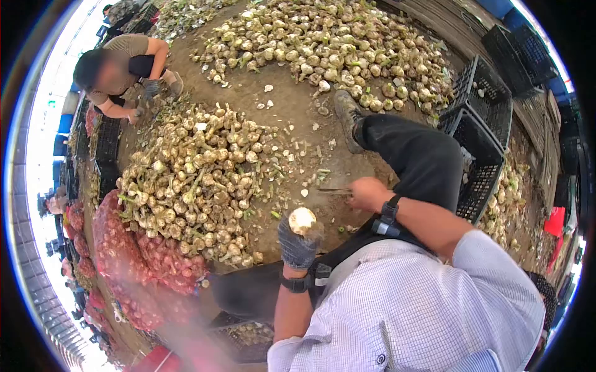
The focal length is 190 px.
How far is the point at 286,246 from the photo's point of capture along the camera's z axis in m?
0.338

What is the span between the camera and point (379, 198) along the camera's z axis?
1.336 feet

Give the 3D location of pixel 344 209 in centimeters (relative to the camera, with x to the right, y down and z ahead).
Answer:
(17.8, 6.6, 75.2)

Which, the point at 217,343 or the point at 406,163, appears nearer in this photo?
the point at 406,163

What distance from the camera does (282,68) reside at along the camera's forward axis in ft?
2.400

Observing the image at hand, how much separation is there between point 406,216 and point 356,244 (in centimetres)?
14.4

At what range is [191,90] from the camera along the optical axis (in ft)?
2.674

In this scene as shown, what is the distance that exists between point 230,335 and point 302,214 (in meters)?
0.904

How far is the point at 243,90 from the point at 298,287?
84.3cm

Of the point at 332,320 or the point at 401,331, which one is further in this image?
the point at 332,320

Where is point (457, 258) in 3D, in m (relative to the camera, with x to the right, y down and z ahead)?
(0.278, 0.115, 0.236)

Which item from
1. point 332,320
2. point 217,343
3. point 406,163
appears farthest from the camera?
point 217,343

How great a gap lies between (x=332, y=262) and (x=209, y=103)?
904 millimetres

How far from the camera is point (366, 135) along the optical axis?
23.43 inches

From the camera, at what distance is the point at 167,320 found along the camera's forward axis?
667mm

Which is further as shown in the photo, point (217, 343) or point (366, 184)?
point (217, 343)

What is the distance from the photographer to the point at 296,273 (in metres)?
0.342

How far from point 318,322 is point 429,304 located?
188 millimetres

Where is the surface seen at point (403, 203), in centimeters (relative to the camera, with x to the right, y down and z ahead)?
(22.4, 2.2, 37.2)

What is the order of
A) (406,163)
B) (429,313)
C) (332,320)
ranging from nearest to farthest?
(429,313), (332,320), (406,163)

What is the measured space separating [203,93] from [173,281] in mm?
936

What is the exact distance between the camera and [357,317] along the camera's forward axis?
8.95 inches

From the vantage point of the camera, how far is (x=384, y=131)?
516 mm
